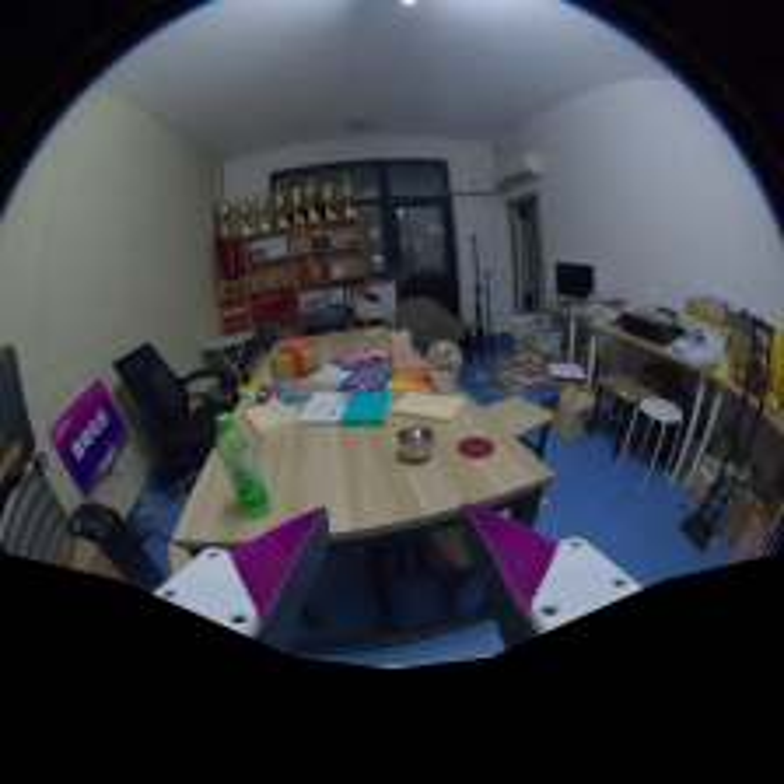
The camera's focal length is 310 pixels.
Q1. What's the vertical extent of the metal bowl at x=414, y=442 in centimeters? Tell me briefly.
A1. The metal bowl at x=414, y=442 stands 5.5 centimeters high.

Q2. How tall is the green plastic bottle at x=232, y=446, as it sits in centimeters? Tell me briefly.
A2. The green plastic bottle at x=232, y=446 stands 20.3 centimeters high.

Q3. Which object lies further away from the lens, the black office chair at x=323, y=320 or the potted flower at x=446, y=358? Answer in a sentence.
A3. Depth comparison of the black office chair at x=323, y=320 and the potted flower at x=446, y=358: the farther is the black office chair.

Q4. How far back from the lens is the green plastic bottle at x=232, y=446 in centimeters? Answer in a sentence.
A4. The green plastic bottle at x=232, y=446 has a depth from the camera of 45.2 centimeters.

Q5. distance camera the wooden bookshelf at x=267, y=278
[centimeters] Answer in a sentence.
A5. Looking through the camera, the wooden bookshelf at x=267, y=278 is about 319.8 centimeters away.

